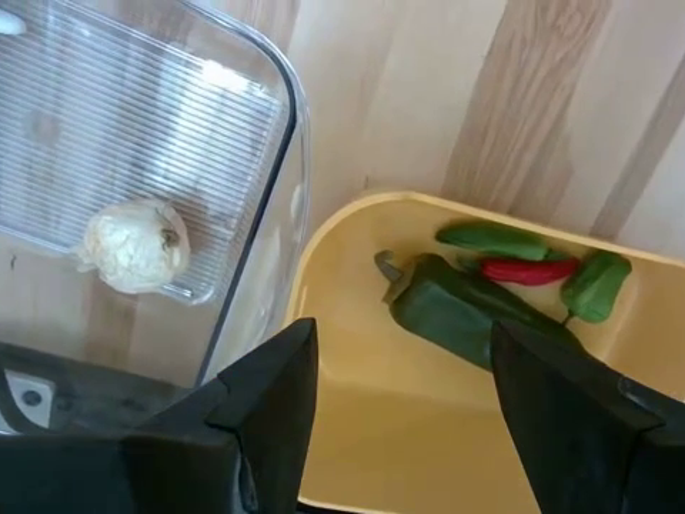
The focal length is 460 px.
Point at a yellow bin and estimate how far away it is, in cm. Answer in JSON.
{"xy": [410, 454], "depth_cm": 24.1}
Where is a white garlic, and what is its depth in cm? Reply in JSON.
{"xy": [134, 249], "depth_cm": 19.7}
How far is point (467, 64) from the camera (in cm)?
21.5
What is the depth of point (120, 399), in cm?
25.1
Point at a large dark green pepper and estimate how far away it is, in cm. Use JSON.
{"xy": [448, 304], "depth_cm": 22.1}
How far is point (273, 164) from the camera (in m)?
0.228
